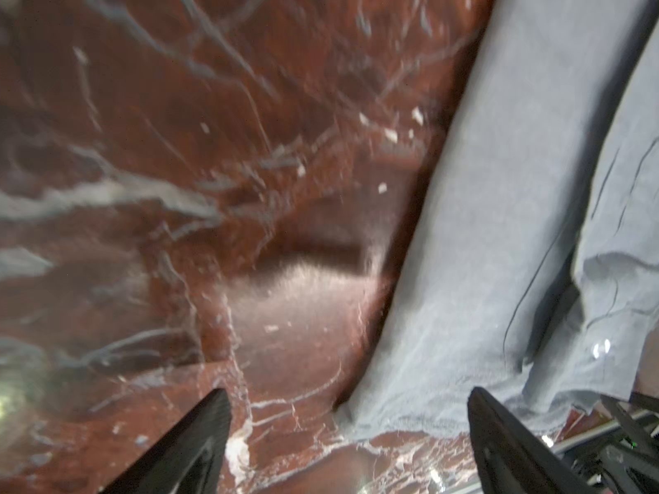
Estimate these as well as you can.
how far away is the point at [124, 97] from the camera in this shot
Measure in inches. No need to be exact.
About 3 inches.
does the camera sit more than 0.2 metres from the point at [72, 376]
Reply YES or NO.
NO.
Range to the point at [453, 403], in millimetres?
About 161 millimetres.
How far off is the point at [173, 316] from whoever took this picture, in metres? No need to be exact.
About 0.10 metres.
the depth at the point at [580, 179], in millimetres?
About 116 millimetres.
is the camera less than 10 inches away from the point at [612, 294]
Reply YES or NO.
YES.
